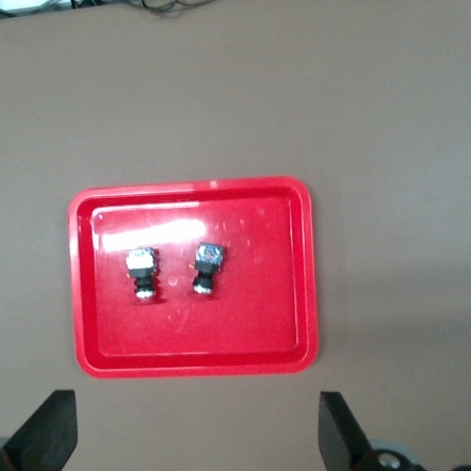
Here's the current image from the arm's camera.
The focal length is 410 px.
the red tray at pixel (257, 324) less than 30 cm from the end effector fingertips no
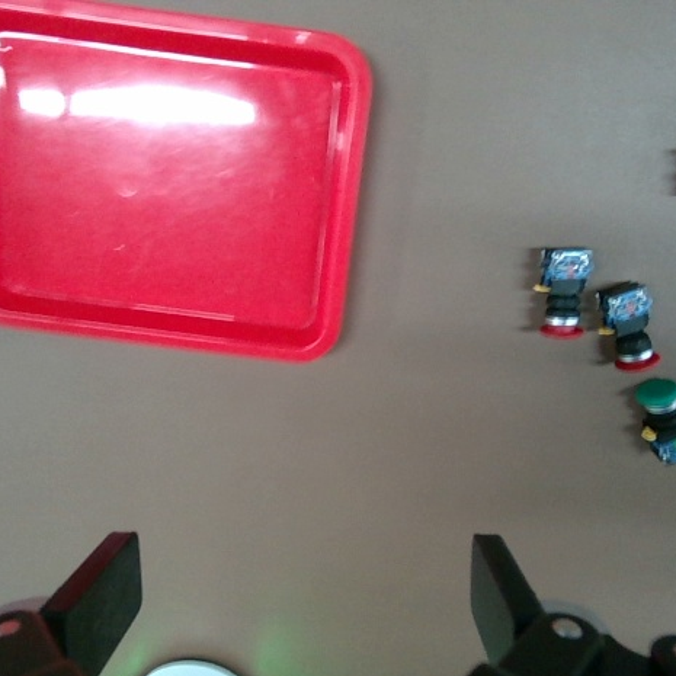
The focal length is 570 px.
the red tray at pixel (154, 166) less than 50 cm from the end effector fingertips yes
